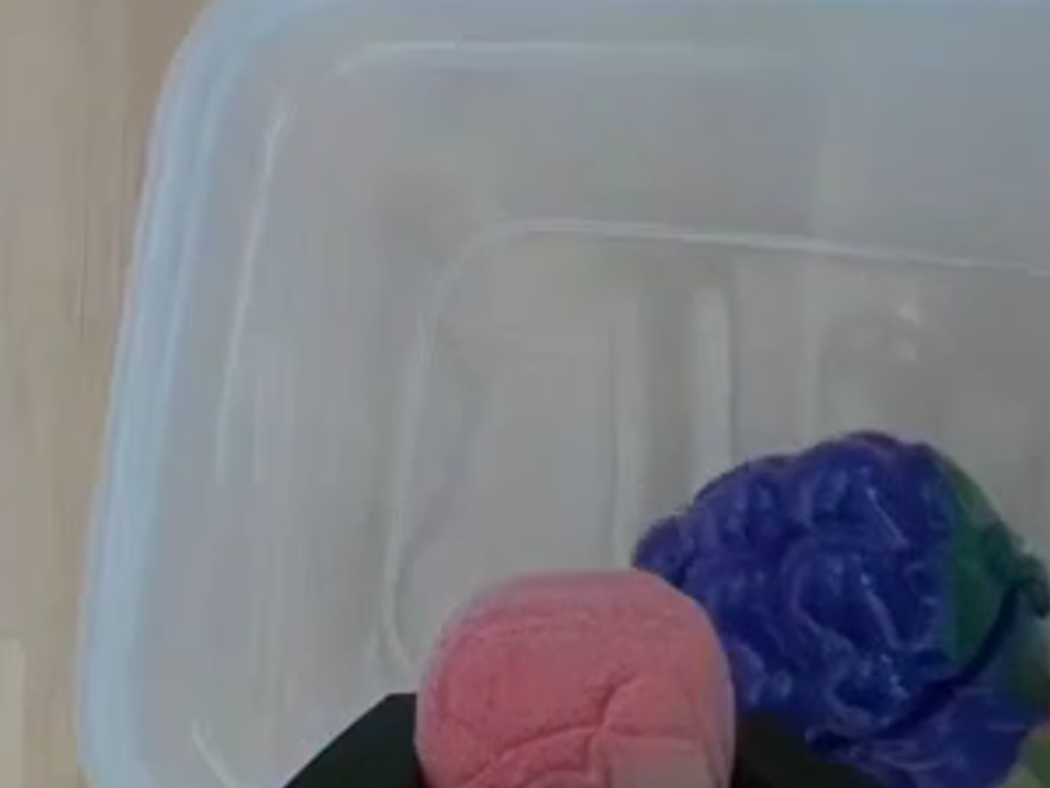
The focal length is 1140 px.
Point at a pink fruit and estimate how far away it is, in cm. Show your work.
Pixel: (572, 740)
Edge pixels: (414, 740), (733, 740)
Span in the image = 733 - 414 = 319 px
Actual span ~ 2.5 cm
Distance from the camera = focal length * actual span / span in the image = 1140 * 2.5 / 319 = 8.9 cm
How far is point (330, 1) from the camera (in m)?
0.18
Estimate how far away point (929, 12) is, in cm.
16.0
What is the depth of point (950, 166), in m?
0.16
